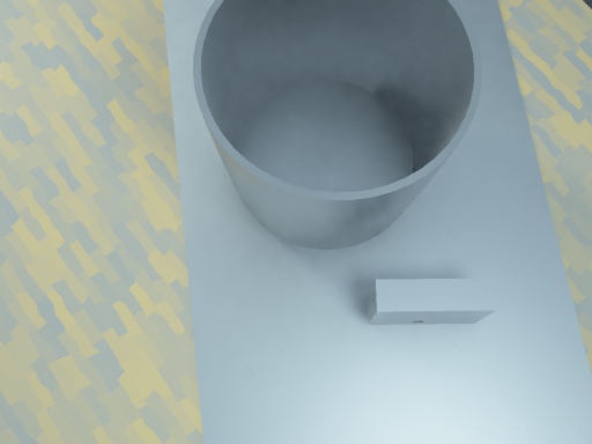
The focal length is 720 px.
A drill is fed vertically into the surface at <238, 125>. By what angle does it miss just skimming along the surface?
6 deg.
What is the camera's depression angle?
73 deg.
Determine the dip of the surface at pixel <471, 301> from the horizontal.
0 deg.
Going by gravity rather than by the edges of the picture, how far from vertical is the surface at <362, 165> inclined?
90 deg.
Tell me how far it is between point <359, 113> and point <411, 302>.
0.183 metres.
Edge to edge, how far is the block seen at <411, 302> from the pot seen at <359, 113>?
0.036 metres.
